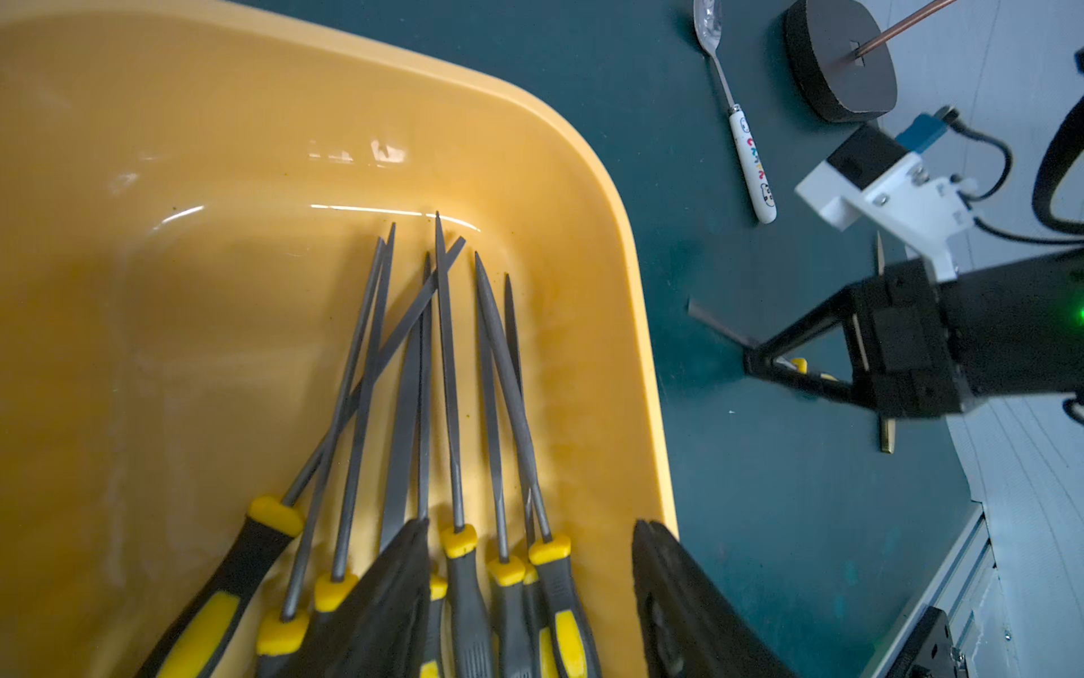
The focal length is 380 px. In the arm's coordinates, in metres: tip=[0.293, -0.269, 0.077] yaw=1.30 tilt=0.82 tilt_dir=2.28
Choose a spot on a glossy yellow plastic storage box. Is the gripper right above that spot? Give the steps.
Glossy yellow plastic storage box: pixel (235, 117)
Where the gripper would land: (460, 498)
Gap right in the picture ≈ -0.077 m
Gap up in the picture ≈ 0.105 m
Picture right, in the arm's axes = (cos(yaw), sin(yaw)) = (cos(1.30), sin(1.30)) = (0.267, 0.964)
Picture up, in the arm's axes = (-sin(yaw), cos(yaw)) = (-0.964, 0.267)
Move = gap right · picture right + gap up · picture up = -0.077 · (0.267, 0.964) + 0.105 · (-0.964, 0.267) = (-0.122, -0.046) m
Target = tip + move = (0.293, -0.269) + (-0.122, -0.046) = (0.171, -0.315) m
Length of the move = √((-0.122)² + (-0.046)²) = 0.130 m
Lined up (within 0.02 m)? 0.130 ≥ 0.02, so no
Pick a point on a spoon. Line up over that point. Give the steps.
Spoon: pixel (755, 170)
Where the gripper would land: (460, 498)
Gap right in the picture ≈ 0.220 m
Gap up in the picture ≈ 0.194 m
Picture right, in the arm's axes = (cos(yaw), sin(yaw)) = (cos(1.30), sin(1.30)) = (0.267, 0.964)
Picture up, in the arm's axes = (-sin(yaw), cos(yaw)) = (-0.964, 0.267)
Move = gap right · picture right + gap up · picture up = 0.220 · (0.267, 0.964) + 0.194 · (-0.964, 0.267) = (-0.128, 0.264) m
Target = tip + move = (0.293, -0.269) + (-0.128, 0.264) = (0.165, -0.005) m
Length of the move = √((-0.128)² + 0.264²) = 0.293 m
Already lined up (within 0.02 m)? 0.293 ≥ 0.02, so no
